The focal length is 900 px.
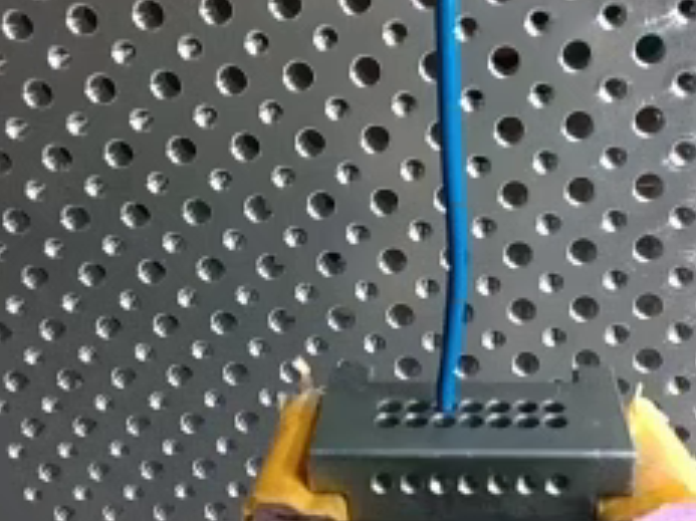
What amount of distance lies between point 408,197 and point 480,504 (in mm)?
173

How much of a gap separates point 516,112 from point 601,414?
15.8 cm

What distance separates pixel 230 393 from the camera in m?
0.324

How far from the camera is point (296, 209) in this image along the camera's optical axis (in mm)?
289

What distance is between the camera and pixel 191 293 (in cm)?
31.4

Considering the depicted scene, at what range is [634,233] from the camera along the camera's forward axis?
27.0cm

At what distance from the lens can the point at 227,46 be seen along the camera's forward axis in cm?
27.1

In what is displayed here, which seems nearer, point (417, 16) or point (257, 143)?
point (417, 16)

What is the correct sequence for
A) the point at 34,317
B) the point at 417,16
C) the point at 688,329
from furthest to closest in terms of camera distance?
the point at 34,317 > the point at 688,329 > the point at 417,16

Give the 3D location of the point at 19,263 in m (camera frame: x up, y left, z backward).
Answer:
(-0.001, 0.108, -0.317)

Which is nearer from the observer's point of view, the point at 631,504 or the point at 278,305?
the point at 631,504

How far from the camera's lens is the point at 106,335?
0.324 meters

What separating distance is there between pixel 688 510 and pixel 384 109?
0.590ft

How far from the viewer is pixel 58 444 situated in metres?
0.348

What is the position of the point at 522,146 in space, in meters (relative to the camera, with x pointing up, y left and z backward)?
(0.034, -0.051, -0.265)

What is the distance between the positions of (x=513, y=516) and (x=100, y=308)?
0.230m

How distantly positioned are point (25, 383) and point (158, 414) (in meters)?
0.049

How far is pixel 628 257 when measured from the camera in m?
0.274

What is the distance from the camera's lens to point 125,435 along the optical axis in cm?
34.1

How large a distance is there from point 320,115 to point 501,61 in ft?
0.182

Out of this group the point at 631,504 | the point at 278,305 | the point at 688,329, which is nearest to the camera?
the point at 631,504

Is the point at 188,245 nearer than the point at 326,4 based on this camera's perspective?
No

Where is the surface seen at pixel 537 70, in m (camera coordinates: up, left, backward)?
(0.054, -0.054, -0.255)
